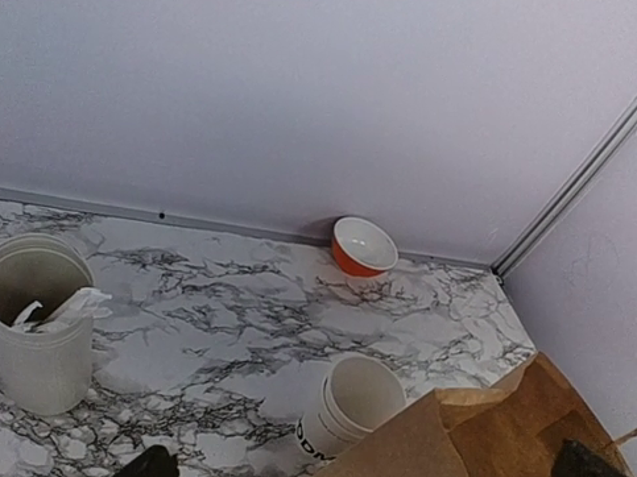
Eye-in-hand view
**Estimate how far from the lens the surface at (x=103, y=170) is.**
59.1 centimeters

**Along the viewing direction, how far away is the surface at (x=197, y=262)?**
61.6 centimeters

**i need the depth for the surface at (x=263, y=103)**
58.2 centimeters

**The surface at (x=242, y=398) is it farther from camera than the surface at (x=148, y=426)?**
yes

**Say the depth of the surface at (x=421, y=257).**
87.0 centimeters

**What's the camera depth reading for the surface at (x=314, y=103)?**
60.0 centimeters

